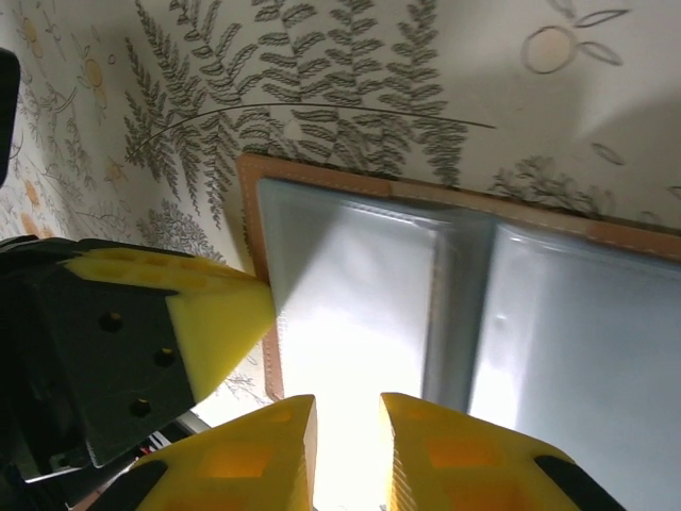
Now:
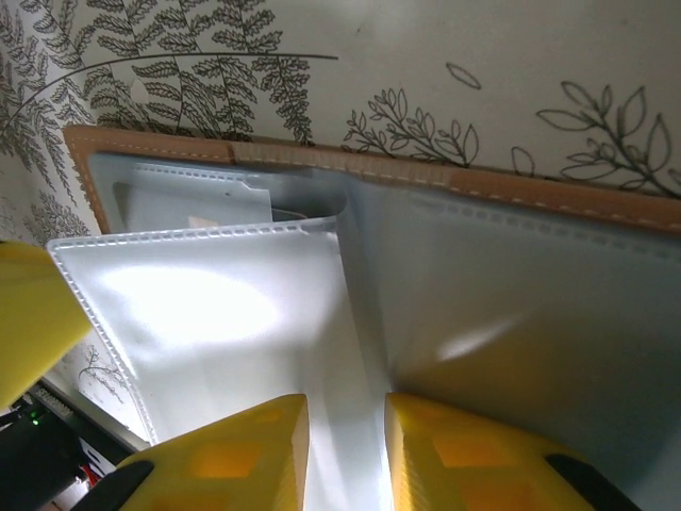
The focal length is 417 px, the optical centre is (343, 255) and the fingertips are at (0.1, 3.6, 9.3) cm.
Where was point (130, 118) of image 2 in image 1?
[278, 150]
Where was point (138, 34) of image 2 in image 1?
[305, 86]
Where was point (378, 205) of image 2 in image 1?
[512, 243]
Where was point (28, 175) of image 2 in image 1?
[154, 184]
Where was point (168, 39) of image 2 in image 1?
[334, 94]
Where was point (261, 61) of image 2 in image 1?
[421, 121]
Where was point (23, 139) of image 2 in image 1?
[159, 155]
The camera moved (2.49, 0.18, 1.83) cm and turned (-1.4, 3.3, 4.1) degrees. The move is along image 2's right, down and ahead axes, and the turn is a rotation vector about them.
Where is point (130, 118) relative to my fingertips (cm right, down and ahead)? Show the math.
In image 1: (278, 150)
Lens distortion: small
Without the rotation = (278, 150) rotated by (1.4, -3.3, -4.1) degrees = (245, 144)
Disparity in x = 245 - 130 = 115 px
Pixels from centre = 245 - 343 = -98 px
Depth = (focal length * move right - pixels from centre * move ahead) / disparity = (417 * 2.49 - (-98) * 1.83) / 115 = (1038.33 - (-179.34)) / 115 = 1217.67 / 115 = 10.6 cm
Right of the camera = (x - centre x) * depth / focal length = (130 - 343) * 10.6 / 417 = -5.4 cm
Down from the camera = (y - centre y) * depth / focal length = (118 - 255) * 10.6 / 417 = -3.5 cm
Offset = (right, down, depth) - fingertips = (-5.4, -3.5, 10.6) - (0.1, 3.6, 9.3) = (-5.5, -7.1, 1.3) cm
Between the fingers? no
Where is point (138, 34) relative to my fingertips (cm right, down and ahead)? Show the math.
In image 1: (305, 86)
Lens distortion: small
Without the rotation = (305, 86) rotated by (1.4, -3.3, -4.1) degrees = (268, 77)
Disparity in x = 268 - 138 = 130 px
Pixels from centre = 268 - 343 = -75 px
Depth = (focal length * move right - pixels from centre * move ahead) / disparity = (417 * 2.49 - (-75) * 1.83) / 130 = (1038.33 - (-137.25)) / 130 = 1175.58 / 130 = 9.0 cm
Right of the camera = (x - centre x) * depth / focal length = (138 - 343) * 9.0 / 417 = -4.4 cm
Down from the camera = (y - centre y) * depth / focal length = (34 - 255) * 9.0 / 417 = -4.8 cm
Offset = (right, down, depth) - fingertips = (-4.4, -4.8, 9.0) - (0.1, 3.6, 9.3) = (-4.5, -8.4, -0.3) cm
Between the fingers? no
